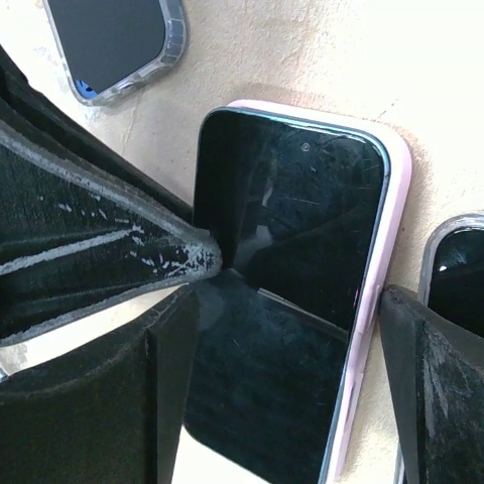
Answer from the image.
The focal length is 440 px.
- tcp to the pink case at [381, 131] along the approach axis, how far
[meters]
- About 0.028 meters along the axis.
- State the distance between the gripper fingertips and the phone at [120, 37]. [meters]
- My estimate: 0.128 meters.
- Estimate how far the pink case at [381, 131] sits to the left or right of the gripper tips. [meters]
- 0.028 meters to the right or so.
